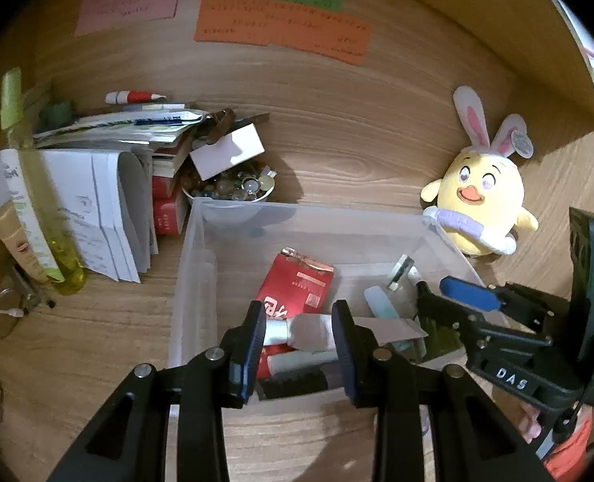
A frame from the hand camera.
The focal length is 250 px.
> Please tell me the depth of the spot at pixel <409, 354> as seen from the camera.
About 177 mm.
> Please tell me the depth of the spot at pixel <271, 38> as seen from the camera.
About 212 mm.
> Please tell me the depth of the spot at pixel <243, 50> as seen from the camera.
About 217 mm.
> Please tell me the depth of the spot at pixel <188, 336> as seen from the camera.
About 113 mm.
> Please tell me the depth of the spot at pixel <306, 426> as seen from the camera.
About 141 mm.
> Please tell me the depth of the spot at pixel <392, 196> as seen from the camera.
About 406 mm.
